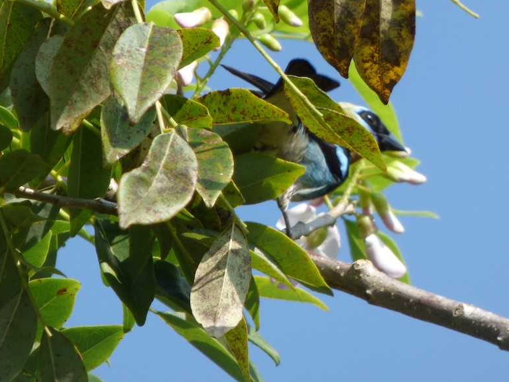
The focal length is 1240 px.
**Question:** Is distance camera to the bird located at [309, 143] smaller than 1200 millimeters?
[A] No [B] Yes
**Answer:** [B]

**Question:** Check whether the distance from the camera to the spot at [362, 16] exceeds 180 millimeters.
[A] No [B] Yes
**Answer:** [B]

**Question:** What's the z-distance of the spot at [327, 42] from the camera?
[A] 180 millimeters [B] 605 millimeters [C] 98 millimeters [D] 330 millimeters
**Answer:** [D]

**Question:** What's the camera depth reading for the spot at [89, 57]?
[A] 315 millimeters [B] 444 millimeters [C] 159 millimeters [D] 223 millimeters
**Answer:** [A]

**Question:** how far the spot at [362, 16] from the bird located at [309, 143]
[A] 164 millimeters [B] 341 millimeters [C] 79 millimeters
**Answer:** [B]

